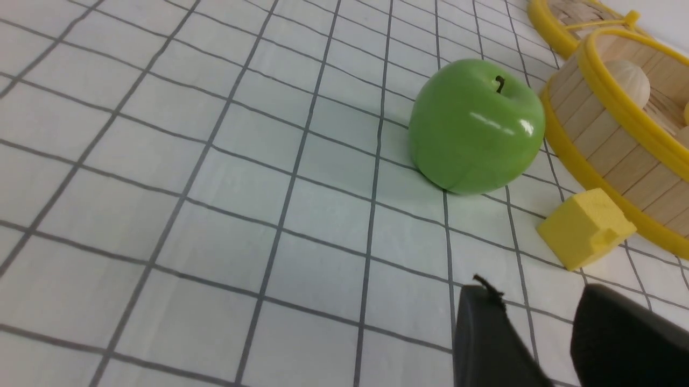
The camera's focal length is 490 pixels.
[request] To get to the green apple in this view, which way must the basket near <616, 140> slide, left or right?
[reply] Left.
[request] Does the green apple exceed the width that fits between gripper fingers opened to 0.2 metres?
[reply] No.
